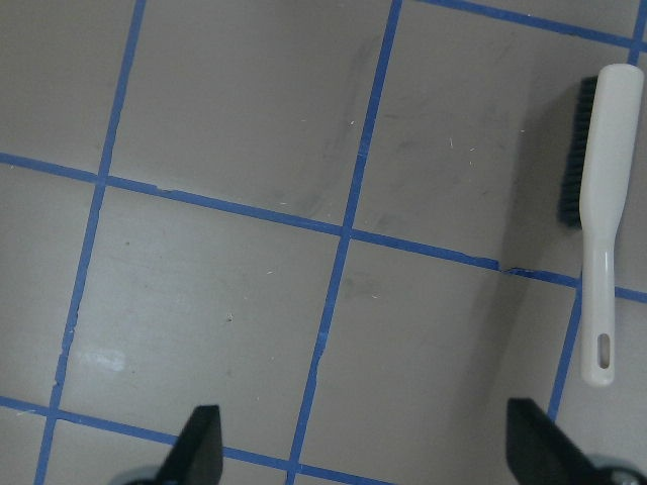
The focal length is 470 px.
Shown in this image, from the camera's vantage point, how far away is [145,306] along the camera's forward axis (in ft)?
1.513

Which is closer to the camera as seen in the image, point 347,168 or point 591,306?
point 591,306

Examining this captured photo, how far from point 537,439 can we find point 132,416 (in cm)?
43.8

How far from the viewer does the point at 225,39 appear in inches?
17.81

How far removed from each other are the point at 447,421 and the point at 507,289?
144 mm

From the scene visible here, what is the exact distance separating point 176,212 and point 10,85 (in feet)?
0.670

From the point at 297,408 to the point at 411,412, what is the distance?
113mm

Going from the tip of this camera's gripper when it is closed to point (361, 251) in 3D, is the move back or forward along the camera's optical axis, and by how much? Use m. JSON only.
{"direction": "forward", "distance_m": 0.298}

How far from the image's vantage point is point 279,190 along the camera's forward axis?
457 mm

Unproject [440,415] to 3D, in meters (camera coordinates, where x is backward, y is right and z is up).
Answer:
(-0.463, 0.114, -0.169)

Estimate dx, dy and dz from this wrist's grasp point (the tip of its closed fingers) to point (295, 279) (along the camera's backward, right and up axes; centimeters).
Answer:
(-29.9, -4.1, 2.3)

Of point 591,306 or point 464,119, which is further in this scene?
point 464,119

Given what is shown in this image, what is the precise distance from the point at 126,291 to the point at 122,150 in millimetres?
138

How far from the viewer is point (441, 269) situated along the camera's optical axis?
458 millimetres

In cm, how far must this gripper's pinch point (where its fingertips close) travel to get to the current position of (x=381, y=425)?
33.0

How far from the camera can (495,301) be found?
45.9 cm

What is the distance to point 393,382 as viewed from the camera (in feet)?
1.515

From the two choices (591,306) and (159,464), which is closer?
(591,306)

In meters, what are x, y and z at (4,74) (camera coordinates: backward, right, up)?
(-0.455, -0.313, 0.166)

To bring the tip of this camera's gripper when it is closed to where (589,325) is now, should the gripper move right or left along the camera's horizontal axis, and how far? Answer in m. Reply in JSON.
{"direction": "right", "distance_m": 0.203}

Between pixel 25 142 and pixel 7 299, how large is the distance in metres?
0.156

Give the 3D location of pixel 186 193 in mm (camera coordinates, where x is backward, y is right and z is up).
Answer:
(-458, -135, 50)

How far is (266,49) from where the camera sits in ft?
1.485

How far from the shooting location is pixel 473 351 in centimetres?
46.1

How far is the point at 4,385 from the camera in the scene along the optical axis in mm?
465
